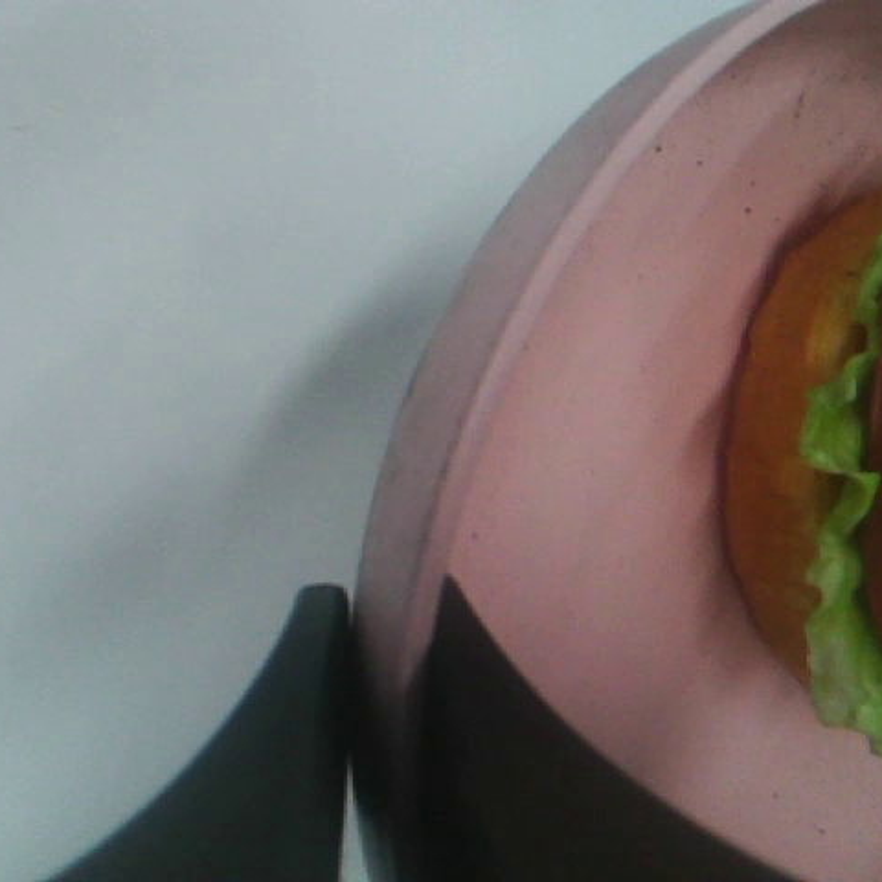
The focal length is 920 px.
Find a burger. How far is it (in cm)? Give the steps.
Location: (833, 513)
Opposite edges: (834, 214), (834, 724)
Size in the image = 724 - 214 = 510 px
Real size ~ 8.3 cm
Depth = focal length * real size / size in the image = 920 * 8.3 / 510 = 15.0 cm
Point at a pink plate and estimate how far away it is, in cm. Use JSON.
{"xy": [552, 469], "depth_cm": 13.6}
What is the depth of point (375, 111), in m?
0.31
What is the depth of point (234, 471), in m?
0.29
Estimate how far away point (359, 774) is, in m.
0.10
